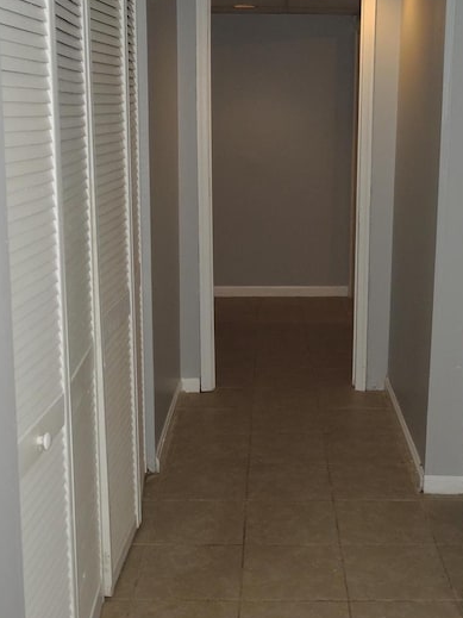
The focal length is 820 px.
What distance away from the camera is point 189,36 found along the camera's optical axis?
13.9 feet

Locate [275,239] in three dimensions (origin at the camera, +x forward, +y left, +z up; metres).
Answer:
(6.67, -0.36, 0.56)

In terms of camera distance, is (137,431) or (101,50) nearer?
(101,50)

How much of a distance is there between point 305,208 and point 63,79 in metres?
4.67

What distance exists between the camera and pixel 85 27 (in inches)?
86.3

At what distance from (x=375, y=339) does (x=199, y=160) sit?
138 centimetres

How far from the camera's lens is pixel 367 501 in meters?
3.34

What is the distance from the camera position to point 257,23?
6.24 m

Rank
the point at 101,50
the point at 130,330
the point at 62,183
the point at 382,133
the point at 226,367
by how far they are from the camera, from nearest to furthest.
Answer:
the point at 62,183 → the point at 101,50 → the point at 130,330 → the point at 382,133 → the point at 226,367

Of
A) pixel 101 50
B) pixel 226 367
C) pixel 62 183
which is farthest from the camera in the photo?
pixel 226 367

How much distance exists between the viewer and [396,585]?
2.76 m

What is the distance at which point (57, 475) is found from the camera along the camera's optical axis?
2000mm

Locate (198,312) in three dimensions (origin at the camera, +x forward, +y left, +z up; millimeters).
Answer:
(4510, 181, -18)

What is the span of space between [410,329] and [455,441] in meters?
0.66

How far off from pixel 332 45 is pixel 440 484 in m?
3.98

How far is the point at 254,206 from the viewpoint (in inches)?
261

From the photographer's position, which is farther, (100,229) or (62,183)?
(100,229)

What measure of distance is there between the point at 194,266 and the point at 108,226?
6.08 feet

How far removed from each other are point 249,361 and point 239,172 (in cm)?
199

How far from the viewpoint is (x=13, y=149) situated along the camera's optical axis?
5.29 ft

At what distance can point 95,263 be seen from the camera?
237 cm

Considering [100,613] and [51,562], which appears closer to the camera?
[51,562]

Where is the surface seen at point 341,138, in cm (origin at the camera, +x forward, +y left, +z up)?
(642, -87, 135)
